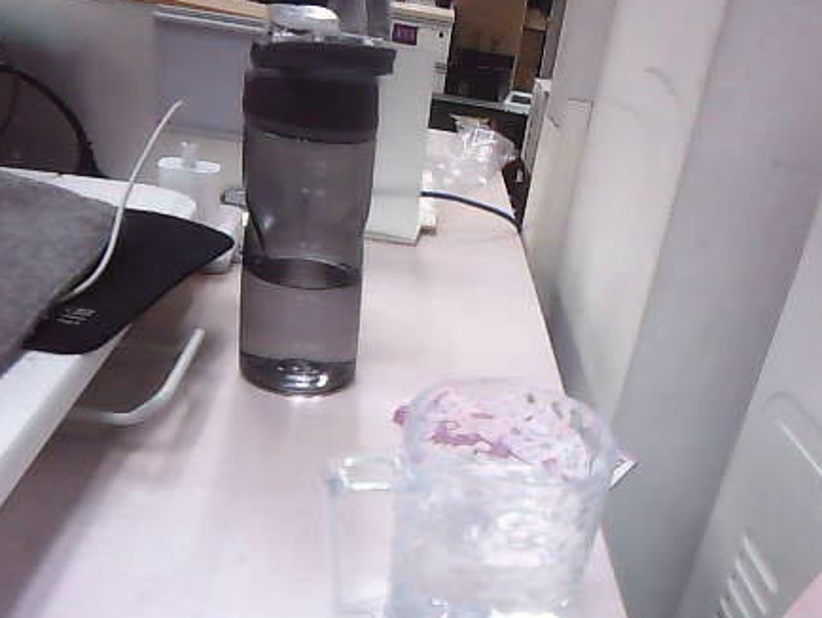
Q: What length does the black cap at (311,101) have (millimetres)? Just the number.
A: 66
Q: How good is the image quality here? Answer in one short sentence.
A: The image is somewhat soft and grainy, with washed-out colours.
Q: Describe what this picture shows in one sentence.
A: A tall dark see-through bottle and a clear pitcher-like container with a handle stand on a pale desk, with a grey and black mat on a white surface to the left and light-coloured panels to the right.
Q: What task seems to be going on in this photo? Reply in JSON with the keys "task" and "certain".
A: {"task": "possibly handling or pouring between the bottle and the clear container on the desk", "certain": false}
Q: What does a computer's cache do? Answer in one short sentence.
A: It keeps frequently used data close at hand so it can be reached faster.
Q: How far is the mug at (495,533) from where the picture was taken (millimetres)? Just the number.
A: 287
